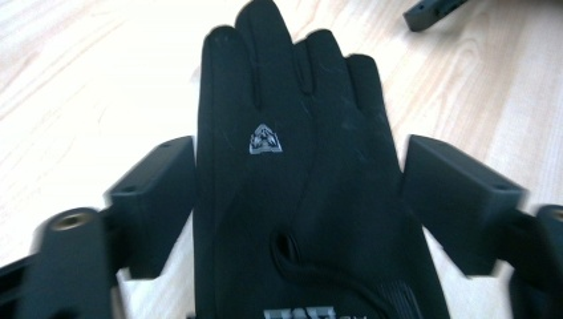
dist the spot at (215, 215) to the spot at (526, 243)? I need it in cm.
10.9cm

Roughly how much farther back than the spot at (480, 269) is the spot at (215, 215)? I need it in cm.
5.7cm

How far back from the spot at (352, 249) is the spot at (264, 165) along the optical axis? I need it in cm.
2.4cm

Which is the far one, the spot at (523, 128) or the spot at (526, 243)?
the spot at (523, 128)

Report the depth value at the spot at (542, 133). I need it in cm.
18.7cm

